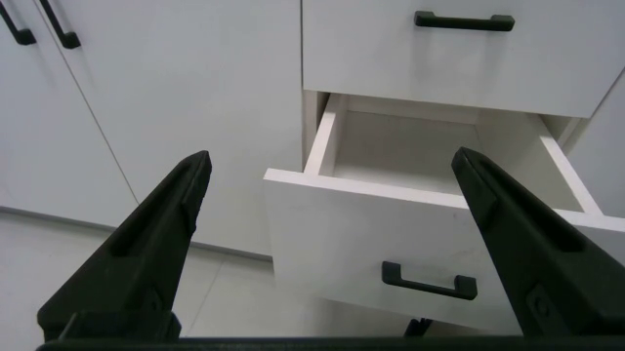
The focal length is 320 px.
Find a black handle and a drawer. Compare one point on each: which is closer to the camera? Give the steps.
Black handle: at (500, 23), depth ~ 33.6 cm
Drawer: at (541, 68), depth ~ 37.2 cm
Depths: 33.6 < 37.2
Answer: black handle
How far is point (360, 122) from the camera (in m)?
0.668
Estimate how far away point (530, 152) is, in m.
0.453
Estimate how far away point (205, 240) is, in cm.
68.3
